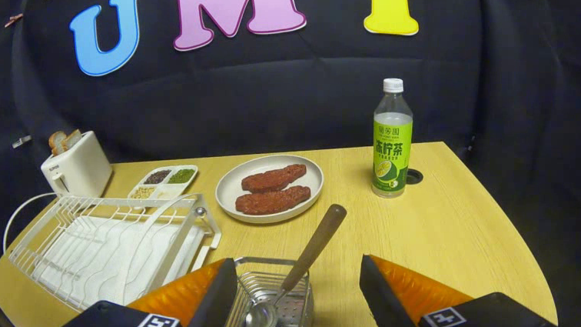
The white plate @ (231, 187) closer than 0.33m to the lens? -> no
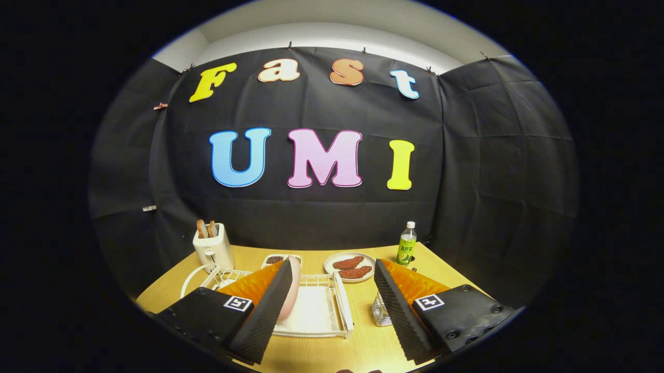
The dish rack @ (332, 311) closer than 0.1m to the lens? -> no
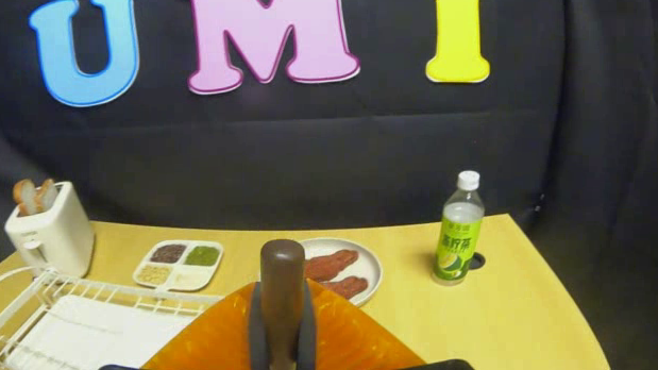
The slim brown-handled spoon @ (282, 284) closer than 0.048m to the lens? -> no
